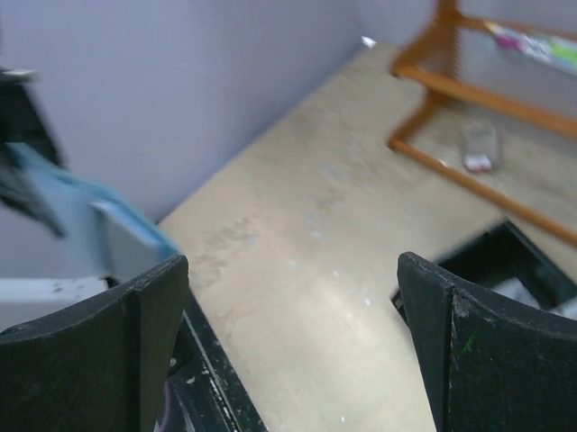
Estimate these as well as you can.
Query: What is the depth value of the point at (47, 149)?
Result: 282 mm.
Query: Give the depth of the point at (328, 112) relative to the camera.
Result: 798 mm.
Query: nearer the camera? the point at (204, 261) or the point at (467, 226)
Result: The point at (467, 226).
Query: How far is it from the point at (204, 261) over to the point at (467, 226)?
Result: 483 mm.
